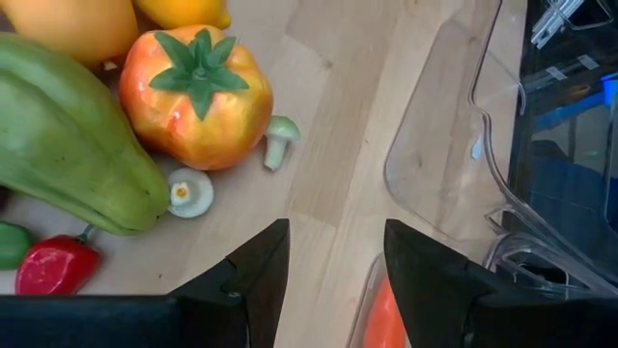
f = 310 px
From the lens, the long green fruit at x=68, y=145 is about 12.6cm away.
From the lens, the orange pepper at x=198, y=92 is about 15.4cm away.
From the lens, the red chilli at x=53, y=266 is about 14.8cm away.
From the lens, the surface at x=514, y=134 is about 36.8cm away.
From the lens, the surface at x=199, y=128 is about 15.6cm away.
